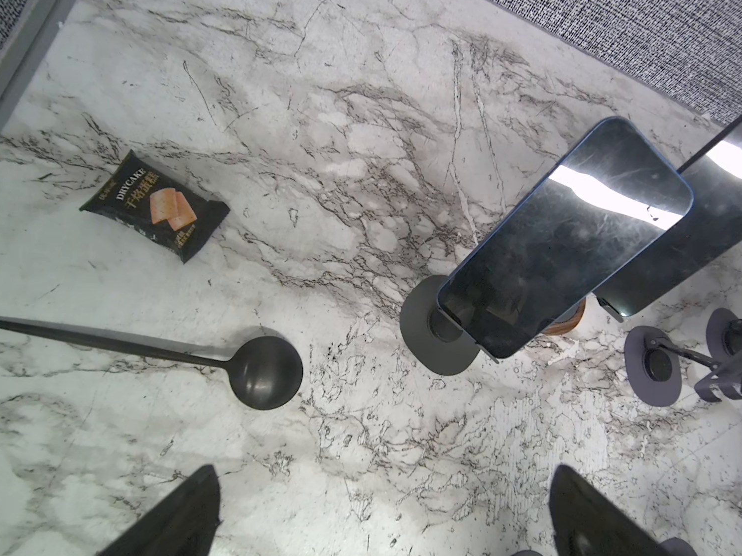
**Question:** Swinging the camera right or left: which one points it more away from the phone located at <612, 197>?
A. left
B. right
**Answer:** A.

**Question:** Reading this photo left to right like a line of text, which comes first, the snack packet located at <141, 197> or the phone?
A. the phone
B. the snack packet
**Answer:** B.

